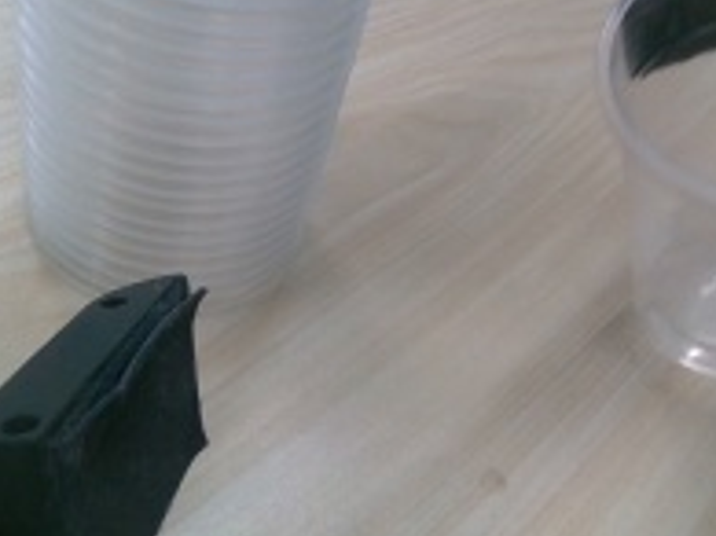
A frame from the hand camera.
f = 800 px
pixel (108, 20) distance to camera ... 14 centimeters
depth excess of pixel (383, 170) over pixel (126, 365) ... 17 centimeters
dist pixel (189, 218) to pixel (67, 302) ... 4 centimeters
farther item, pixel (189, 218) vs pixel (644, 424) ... pixel (644, 424)
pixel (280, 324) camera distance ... 20 centimeters
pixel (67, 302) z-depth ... 19 centimeters
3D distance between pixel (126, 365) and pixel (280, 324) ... 12 centimeters
